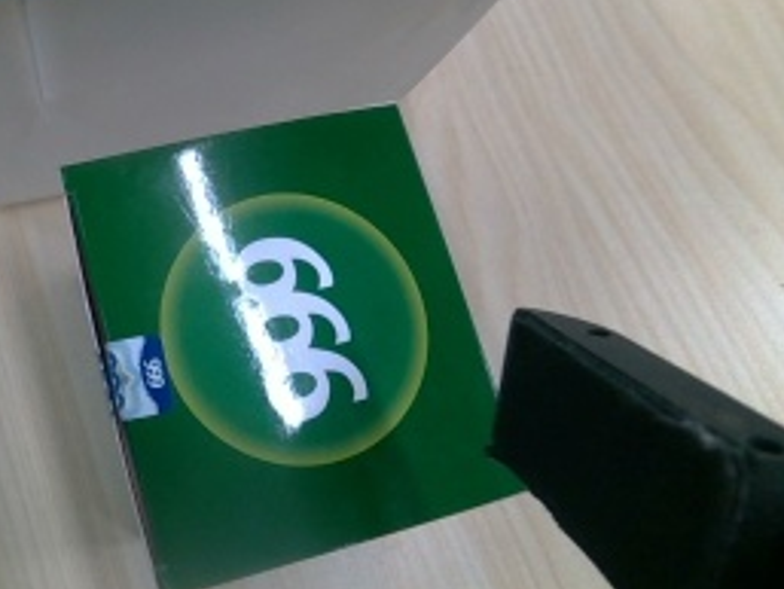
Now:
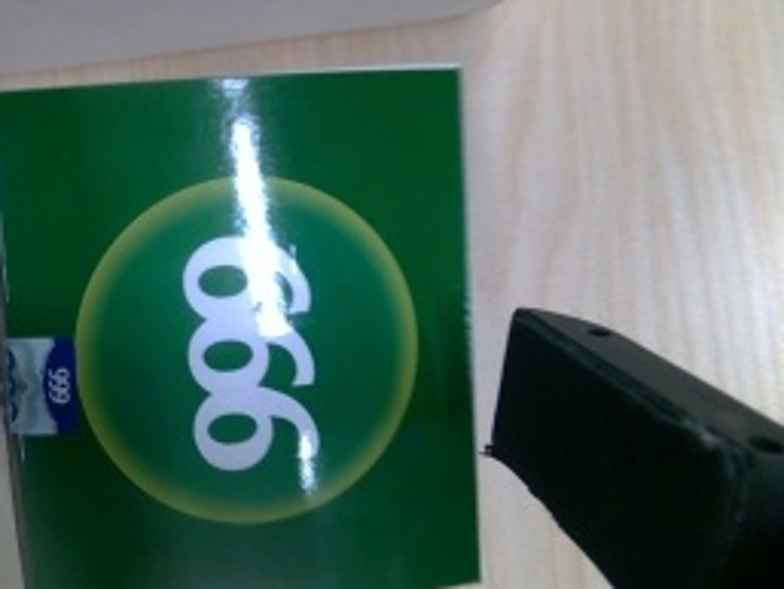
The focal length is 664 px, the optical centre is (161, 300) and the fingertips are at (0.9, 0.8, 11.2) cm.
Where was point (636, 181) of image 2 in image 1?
[560, 206]
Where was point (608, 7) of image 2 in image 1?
[494, 84]
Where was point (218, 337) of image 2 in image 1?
[270, 314]
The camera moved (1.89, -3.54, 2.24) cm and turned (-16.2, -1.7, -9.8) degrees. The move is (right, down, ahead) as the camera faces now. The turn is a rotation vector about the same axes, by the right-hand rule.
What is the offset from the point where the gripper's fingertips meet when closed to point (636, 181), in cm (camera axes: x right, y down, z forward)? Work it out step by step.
In image 1: (560, 206)
Lens distortion: small
Corrected for the turn = (560, 206) rotated by (16.2, 1.7, 9.8) degrees = (645, 79)
Parallax in y = 79 − 181 = -102 px
Pixels from centre = 79 − 300 = -221 px
Depth = (focal length × move down − pixels from centre × move ahead) / parallax = (664 × (-3.54) − (-221) × 2.24) / (-102) = (-2350.56 − (-495.04)) / (-102) = -1855.52 / (-102) = 18.2 cm
Right of the camera = (x − centre x) × depth / focal length = (636 − 161) × 18.2 / 664 = 13.0 cm
Down from the camera = (y − centre y) × depth / focal length = (181 − 300) × 18.2 / 664 = -3.3 cm
From the fingertips = (right, down, depth) − fingertips = (13.0, -3.3, 18.2) − (0.9, 0.8, 11.2) = (12.1, -4.1, 7.0) cm
If I closed now, would that point be between the fingertips? no
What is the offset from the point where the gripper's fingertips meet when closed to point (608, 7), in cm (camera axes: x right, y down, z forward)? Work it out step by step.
In image 1: (494, 84)
Lens distortion: small
Corrected for the turn = (494, 84) rotated by (16.2, 1.7, 9.8) degrees = (621, -81)
Parallax in y = -81 − 7 = -88 px
Pixels from centre = -81 − 300 = -381 px
Depth = (focal length × move down − pixels from centre × move ahead) / parallax = (664 × (-3.54) − (-381) × 2.24) / (-88) = (-2350.56 − (-853.44)) / (-88) = -1497.12 / (-88) = 17.0 cm
Right of the camera ≈ 11.6 cm
Down from the camera ≈ -7.6 cm
From the fingertips = (right, down, depth) − fingertips = (11.6, -7.6, 17.0) − (0.9, 0.8, 11.2) = (10.7, -8.4, 5.8) cm
If I closed now, would that point be between the fingertips? no
